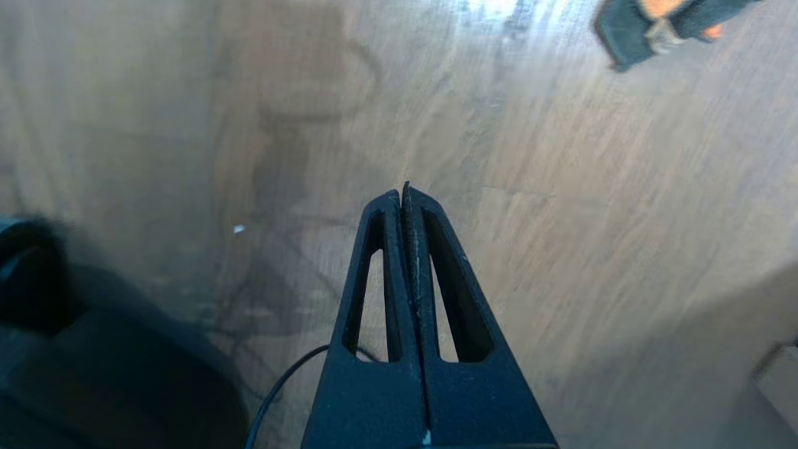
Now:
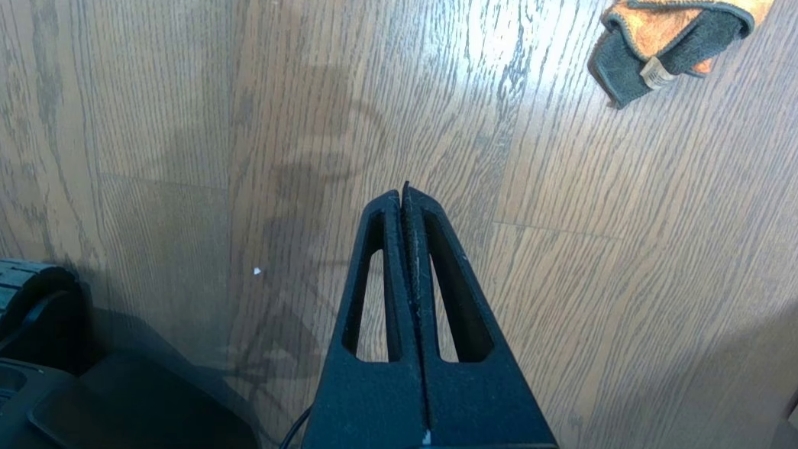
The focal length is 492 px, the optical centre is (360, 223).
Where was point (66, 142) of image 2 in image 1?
[32, 88]
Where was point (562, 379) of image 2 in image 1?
[541, 342]
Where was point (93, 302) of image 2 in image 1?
[68, 257]
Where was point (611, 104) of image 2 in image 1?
[612, 66]
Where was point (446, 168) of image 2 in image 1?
[436, 129]
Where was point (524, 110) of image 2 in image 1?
[522, 69]
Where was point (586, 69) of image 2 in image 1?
[590, 27]
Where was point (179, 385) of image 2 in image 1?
[160, 342]
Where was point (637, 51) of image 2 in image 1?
[645, 11]
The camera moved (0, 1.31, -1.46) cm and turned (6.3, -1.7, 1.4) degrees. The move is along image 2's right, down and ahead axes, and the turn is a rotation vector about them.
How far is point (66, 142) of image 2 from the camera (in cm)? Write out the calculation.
Match in image 1: (32, 88)
Lens distortion: small
Corrected for the turn = (32, 88) rotated by (-6.3, 1.7, -1.4) degrees = (57, 154)
Disparity in y = 154 - 142 = 12 px
Pixels from centre = 154 - 223 = -69 px
Depth = (focal length × move down - pixels from centre × move ahead) / disparity = (492 × 1.31 - (-69) × (-1.46)) / 12 = (644.52 - 100.74) / 12 = 543.78 / 12 = 45.3 cm
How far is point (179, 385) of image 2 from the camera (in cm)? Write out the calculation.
Match in image 1: (160, 342)
Lens distortion: small
Corrected for the turn = (160, 342) rotated by (-6.3, 1.7, -1.4) degrees = (174, 404)
Disparity in y = 404 - 385 = 19 px
Pixels from centre = 404 - 223 = 181 px
Depth = (focal length × move down - pixels from centre × move ahead) / disparity = (492 × 1.31 - 181 × (-1.46)) / 19 = (644.52 - (-264.26)) / 19 = 908.78 / 19 = 47.8 cm
